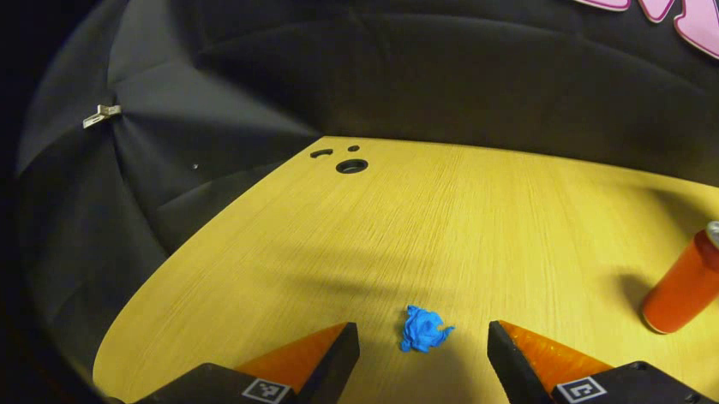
Find the depth of the spot at pixel (337, 77).
(A) 208 mm (B) 607 mm (C) 297 mm (D) 425 mm
D
Tell me the distance from the viewpoint to the spot at pixel (453, 192).
(A) 757 mm (B) 350 mm
B
Taking the spot at pixel (261, 387) as the reference, how far behind it is the spot at pixel (538, 209) in depth?
(A) 311 mm (B) 222 mm (C) 158 mm
B
What's the depth of the spot at pixel (603, 382) in this frame?
(A) 45 mm (B) 10 mm (C) 21 mm (D) 97 mm
A
Is the distance from the camera to the spot at pixel (585, 72) greater than the distance to the spot at pixel (525, 147)?
(A) Yes (B) No
B
how far the spot at pixel (337, 77) from the spot at pixel (603, 382)
(A) 911 mm (B) 508 mm
B
